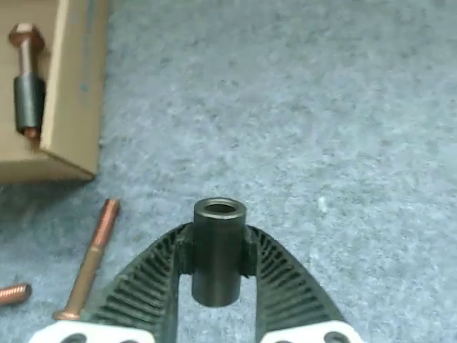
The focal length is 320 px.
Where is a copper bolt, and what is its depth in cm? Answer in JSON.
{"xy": [18, 293], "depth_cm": 18.5}
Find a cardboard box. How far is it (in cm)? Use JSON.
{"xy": [72, 25], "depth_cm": 17.7}
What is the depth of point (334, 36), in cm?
22.1
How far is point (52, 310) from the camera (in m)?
0.188
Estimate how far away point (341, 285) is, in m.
0.186
